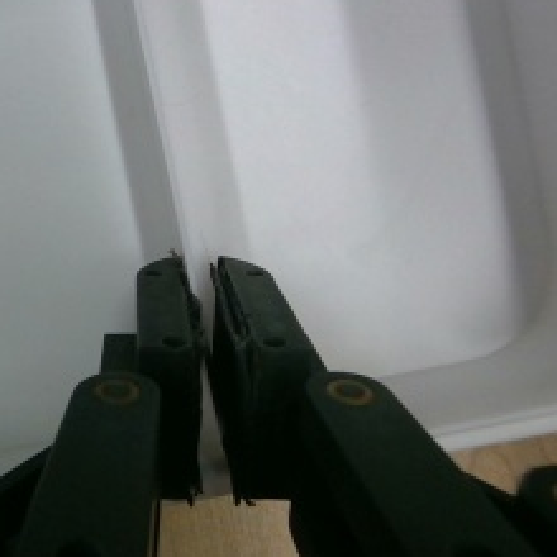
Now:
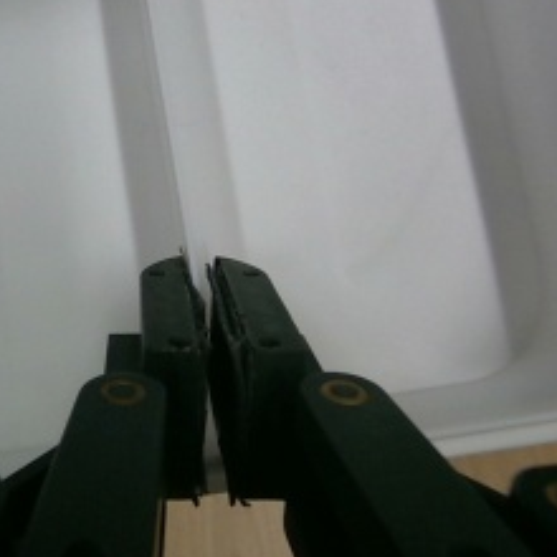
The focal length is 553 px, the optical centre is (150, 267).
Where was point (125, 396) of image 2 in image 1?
on the gripper
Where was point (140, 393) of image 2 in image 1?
on the gripper
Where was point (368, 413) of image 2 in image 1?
on the gripper
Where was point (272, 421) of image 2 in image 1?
on the gripper
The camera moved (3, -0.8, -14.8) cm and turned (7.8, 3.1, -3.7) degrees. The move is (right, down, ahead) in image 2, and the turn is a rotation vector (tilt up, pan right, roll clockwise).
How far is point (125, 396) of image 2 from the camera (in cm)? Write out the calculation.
Match in image 1: it moves with the camera, so can't triangulate
Depth by eye ~ 7.0 cm
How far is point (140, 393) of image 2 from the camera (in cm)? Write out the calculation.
Match in image 1: it moves with the camera, so can't triangulate
Depth by eye ~ 7.0 cm
